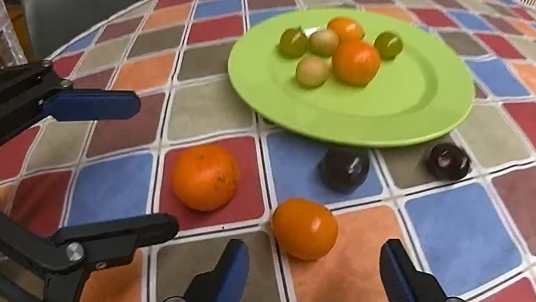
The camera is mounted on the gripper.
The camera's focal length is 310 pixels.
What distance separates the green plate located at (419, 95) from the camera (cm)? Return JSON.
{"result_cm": 24.6}
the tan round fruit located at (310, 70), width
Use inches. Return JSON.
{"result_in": 1.0}
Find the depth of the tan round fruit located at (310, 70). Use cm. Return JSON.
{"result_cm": 23.1}
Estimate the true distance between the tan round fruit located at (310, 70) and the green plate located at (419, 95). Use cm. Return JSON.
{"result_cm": 9.4}
